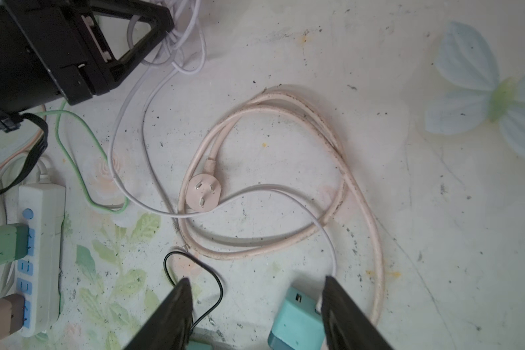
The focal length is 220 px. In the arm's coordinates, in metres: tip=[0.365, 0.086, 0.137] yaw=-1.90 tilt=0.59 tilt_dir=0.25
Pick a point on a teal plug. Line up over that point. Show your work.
Teal plug: at (297, 332)
Spot straight below the gripper: (299, 220)
Error right in the image: about 0.002 m
Error up in the image: about -0.082 m
Image right, in the arm's axes = (cos(yaw), sin(yaw)) = (cos(-1.90), sin(-1.90)) = (-0.323, -0.946)
Image up, in the arm's axes = (-sin(yaw), cos(yaw)) = (0.946, -0.323)
Move = error right * image right + error up * image up = 0.002 * (-0.323, -0.946) + (-0.082) * (0.946, -0.323) = (-0.078, 0.025) m
New position = tip + move = (0.365, 0.086) + (-0.078, 0.025) = (0.287, 0.111) m
Length of the move = sqrt((-0.078)^2 + 0.025^2) = 0.082 m
Lined up before moving (within 0.02 m)? 0.082 >= 0.02, so no
